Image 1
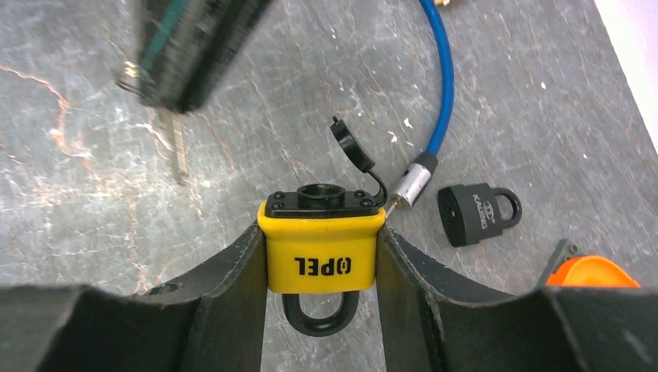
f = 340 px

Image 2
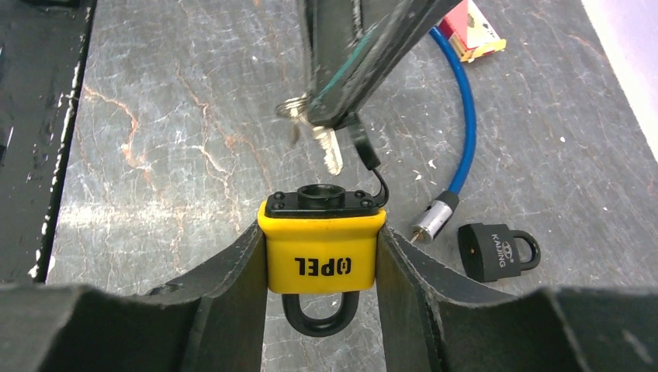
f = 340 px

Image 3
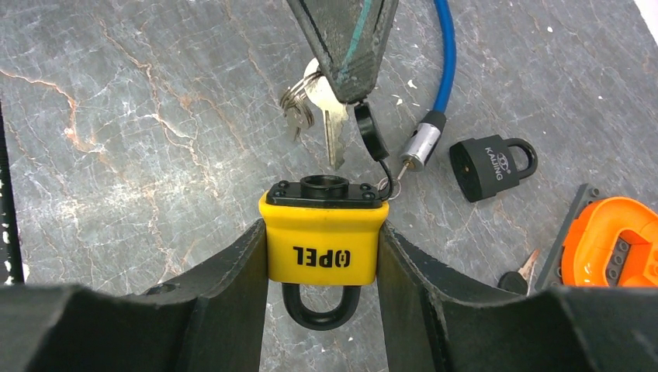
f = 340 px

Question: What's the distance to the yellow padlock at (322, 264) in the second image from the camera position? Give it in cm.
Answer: From where the picture was taken, the yellow padlock at (322, 264) in the second image is about 12.8 centimeters away.

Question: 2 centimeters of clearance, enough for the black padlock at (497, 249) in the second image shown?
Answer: no

